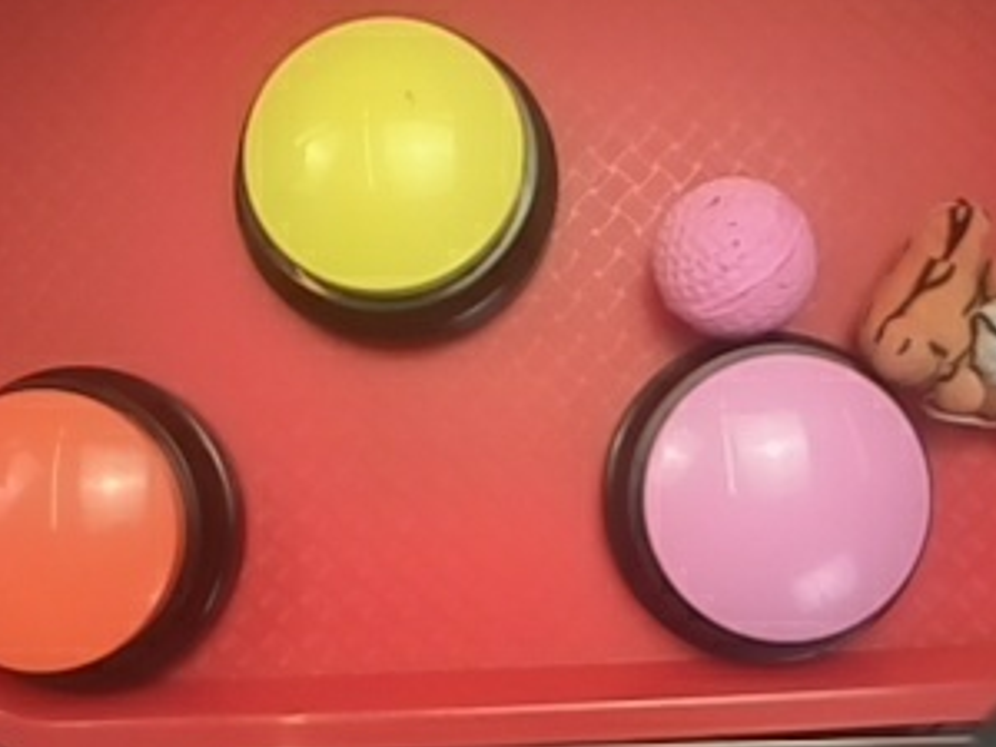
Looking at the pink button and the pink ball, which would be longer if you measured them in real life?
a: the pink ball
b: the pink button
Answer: b
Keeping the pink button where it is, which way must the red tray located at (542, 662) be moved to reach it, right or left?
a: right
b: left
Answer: a
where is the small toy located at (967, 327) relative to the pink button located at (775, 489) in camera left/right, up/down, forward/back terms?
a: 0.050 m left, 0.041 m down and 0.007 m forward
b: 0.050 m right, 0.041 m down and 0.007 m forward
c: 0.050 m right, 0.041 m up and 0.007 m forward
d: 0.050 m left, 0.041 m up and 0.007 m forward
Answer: c
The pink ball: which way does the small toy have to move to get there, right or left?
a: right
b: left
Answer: b
